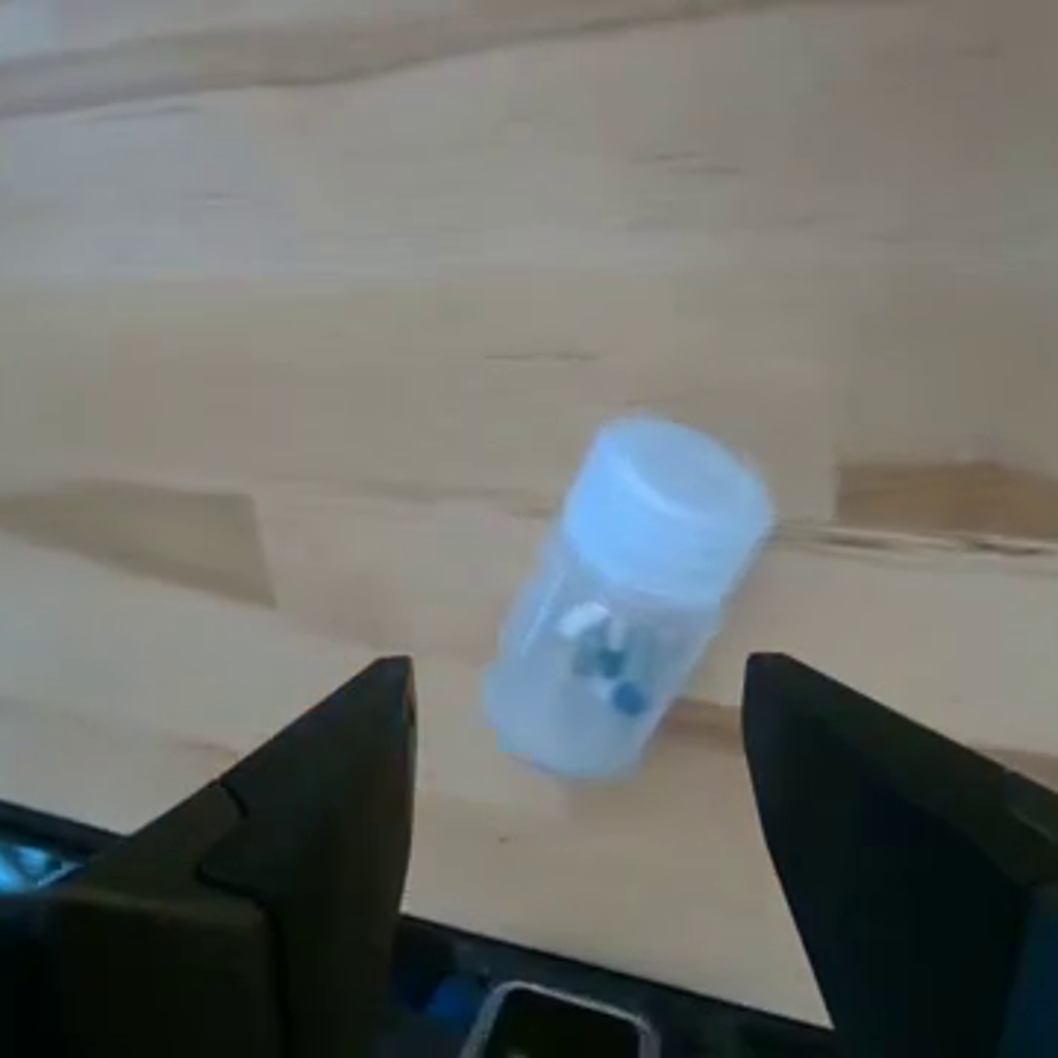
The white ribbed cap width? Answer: about 1.4 inches
